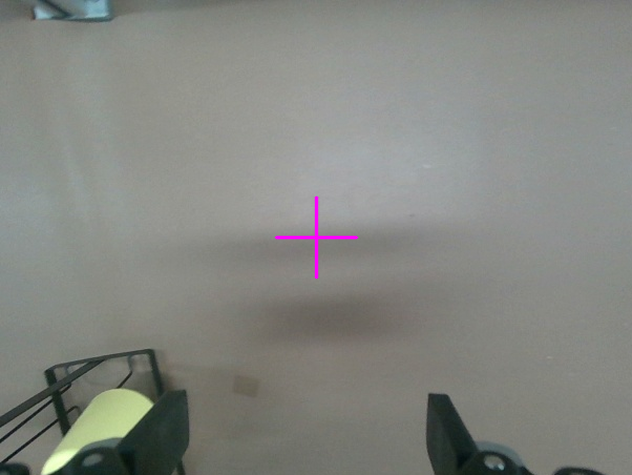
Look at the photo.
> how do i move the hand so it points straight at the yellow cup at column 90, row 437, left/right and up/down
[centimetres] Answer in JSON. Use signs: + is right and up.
{"right_cm": -18.9, "up_cm": -10.8}
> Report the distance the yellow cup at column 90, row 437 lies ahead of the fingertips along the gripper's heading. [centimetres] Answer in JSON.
{"answer_cm": 15.3}
